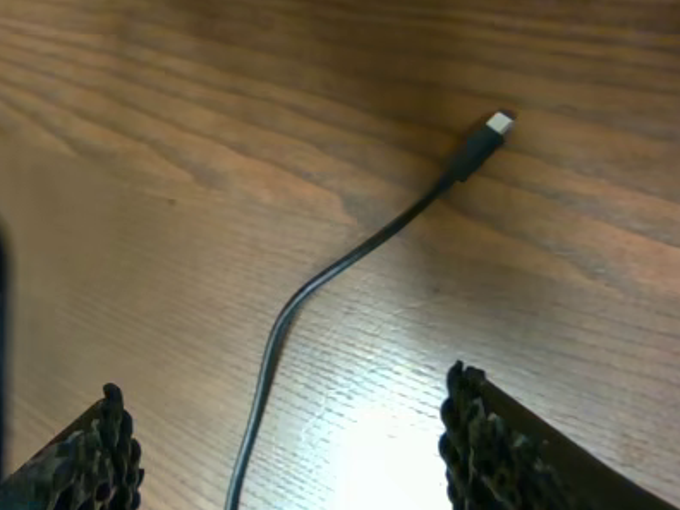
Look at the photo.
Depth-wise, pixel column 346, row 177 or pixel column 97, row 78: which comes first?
pixel column 346, row 177
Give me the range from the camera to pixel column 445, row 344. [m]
0.231
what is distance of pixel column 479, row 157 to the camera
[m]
0.220
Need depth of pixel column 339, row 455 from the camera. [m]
0.251
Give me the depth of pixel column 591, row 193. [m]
0.209
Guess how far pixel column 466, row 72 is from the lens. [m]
0.222
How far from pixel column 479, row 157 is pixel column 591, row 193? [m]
0.040
